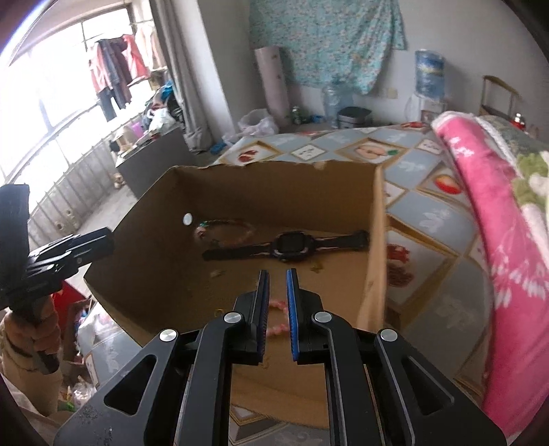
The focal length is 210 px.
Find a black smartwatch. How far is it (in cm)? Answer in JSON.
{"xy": [296, 245], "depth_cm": 26.8}
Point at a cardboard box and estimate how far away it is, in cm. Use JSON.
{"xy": [157, 282], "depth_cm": 28.1}
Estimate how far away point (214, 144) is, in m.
1.80
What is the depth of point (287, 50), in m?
1.42
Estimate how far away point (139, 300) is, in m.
0.24
